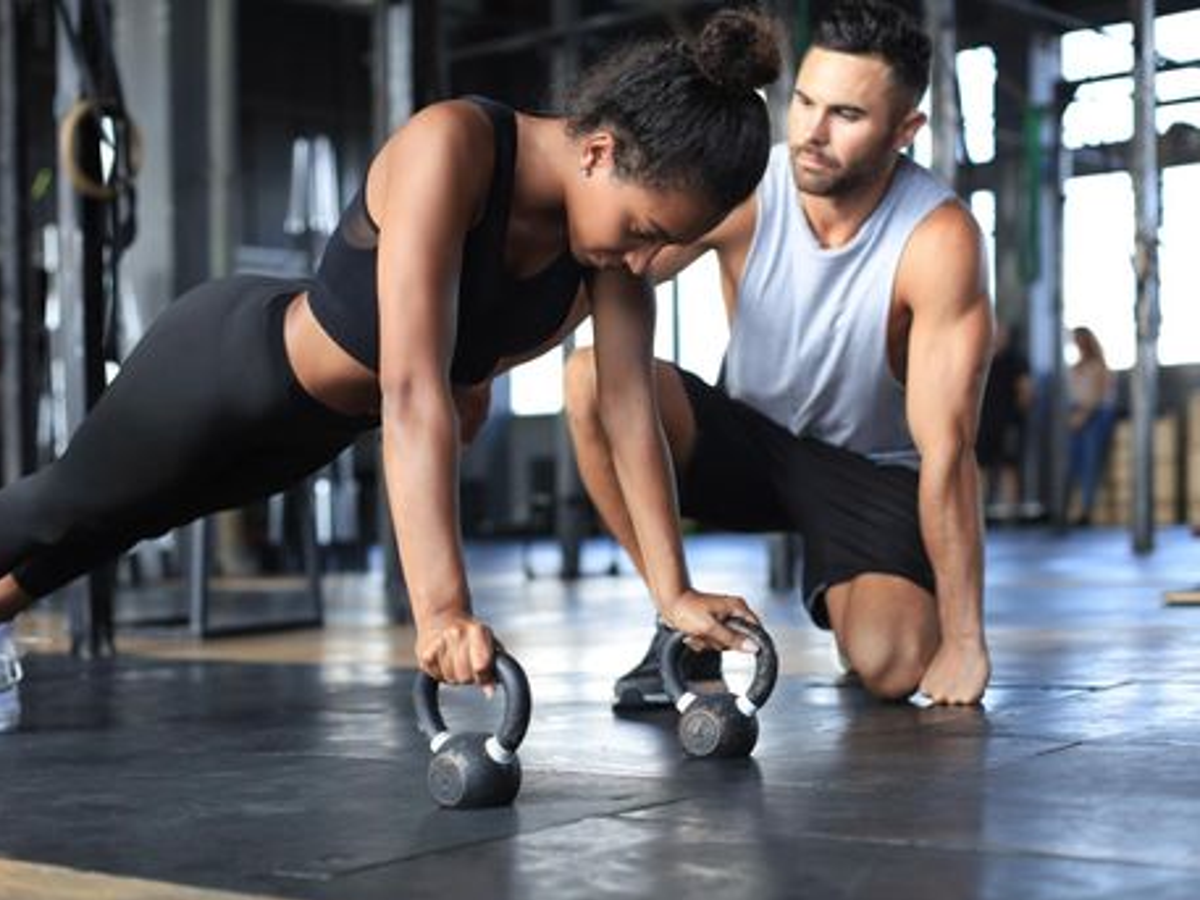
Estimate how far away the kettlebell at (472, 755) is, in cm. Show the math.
Edge pixels: (497, 645), (497, 807)
Actual size ~ 15.4 cm
Apparent size = 807 - 645 = 162 px
Focal length ~ 1900 px
Distance from the camera = focal length * actual size / apparent size = 1900 * 15.4 / 162 = 180.6 cm
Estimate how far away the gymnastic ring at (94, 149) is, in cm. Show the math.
Edge pixels: (99, 100), (99, 200)
Actual size ~ 20.8 cm
Apparent size = 200 - 100 = 100 px
Distance from the camera = focal length * actual size / apparent size = 1900 * 20.8 / 100 = 395.2 cm
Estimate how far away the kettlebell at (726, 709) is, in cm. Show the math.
Edge pixels: (728, 618), (728, 759)
Actual size ~ 15.7 cm
Apparent size = 759 - 618 = 141 px
Distance from the camera = focal length * actual size / apparent size = 1900 * 15.7 / 141 = 211.6 cm
